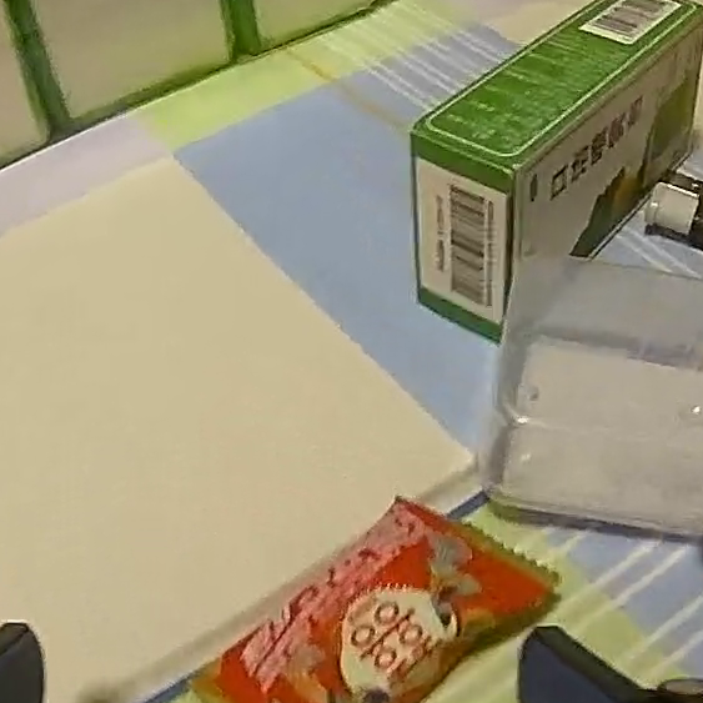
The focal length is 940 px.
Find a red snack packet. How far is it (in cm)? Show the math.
Position in the image: (324, 682)
Edges: (320, 572), (427, 693)
Apparent size = √((427 − 320)² + (693 − 572)²) = 162 px
Actual size ≈ 3.3 cm
Distance = focal length × actual size / apparent size = 940 × 3.3 / 162 = 19.1 cm
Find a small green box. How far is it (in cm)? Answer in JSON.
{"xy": [540, 159], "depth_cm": 20.7}
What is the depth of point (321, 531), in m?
0.21
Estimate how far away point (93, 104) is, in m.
0.34
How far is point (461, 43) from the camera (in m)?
0.35
